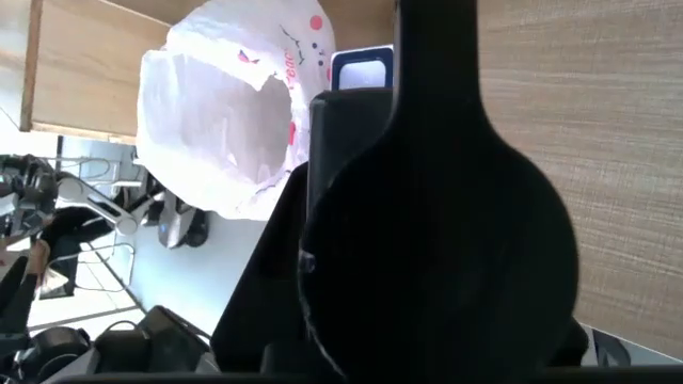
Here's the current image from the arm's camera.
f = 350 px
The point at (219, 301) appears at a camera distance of 1.933m.
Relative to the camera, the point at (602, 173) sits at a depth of 0.286m.
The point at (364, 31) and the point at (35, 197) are 1.510m apart.
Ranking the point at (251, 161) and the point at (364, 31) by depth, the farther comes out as the point at (251, 161).
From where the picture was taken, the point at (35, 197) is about 1.340m away.
